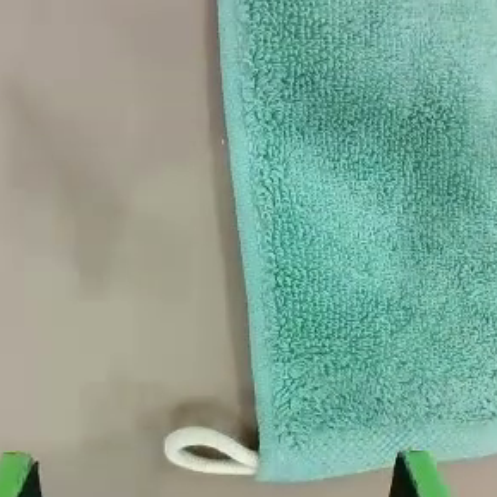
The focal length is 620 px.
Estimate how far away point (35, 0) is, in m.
0.149
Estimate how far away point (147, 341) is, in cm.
18.7
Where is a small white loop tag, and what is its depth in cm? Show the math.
Location: (210, 451)
Endpoints: (163, 445), (257, 457)
Size in the image = √((257 − 163)² + (457 − 445)²) = 95 px
True size ≈ 3.2 cm
Depth = focal length × true size ÷ size in the image = 620 × 3.2 ÷ 95 = 20.9 cm
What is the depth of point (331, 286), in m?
0.183
